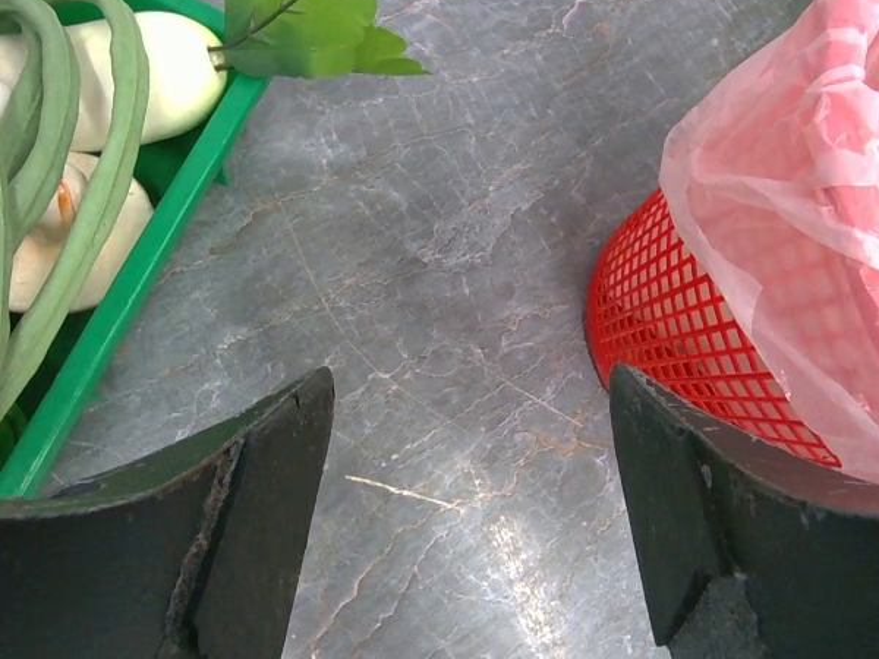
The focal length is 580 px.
(1) does the gripper need to shift left to line up with the green tray at column 93, row 337
Yes or no?
Solution: Yes.
(2) does the gripper need to shift left to line up with the white vegetable at column 186, row 87
Yes or no?
Solution: Yes.
(3) What's the along-axis gap between the gripper tips and the green tray at column 93, row 337? Report lengths in centimetres. A rough figure will do. Leave out the unit.
Solution: 6
(4) How far in the gripper's pointing direction does the white vegetable at column 186, row 87 lie beyond the fingertips? Report lengths in centimetres. A rough figure will do. Leave out the unit.
Solution: 16
